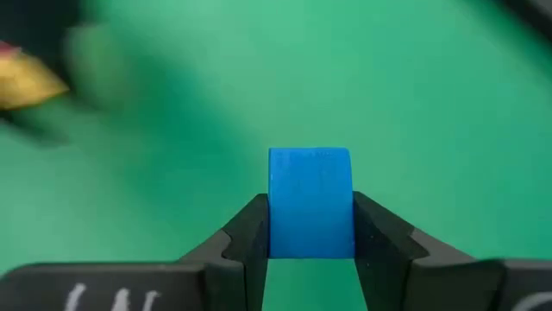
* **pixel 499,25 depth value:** 186 mm
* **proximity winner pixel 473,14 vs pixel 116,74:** Pixel 473,14
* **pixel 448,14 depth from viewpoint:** 198 mm
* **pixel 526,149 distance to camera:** 160 mm
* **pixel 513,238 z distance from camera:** 149 mm
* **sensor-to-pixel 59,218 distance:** 220 mm
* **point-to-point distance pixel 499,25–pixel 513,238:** 140 mm
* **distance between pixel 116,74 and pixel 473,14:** 295 mm
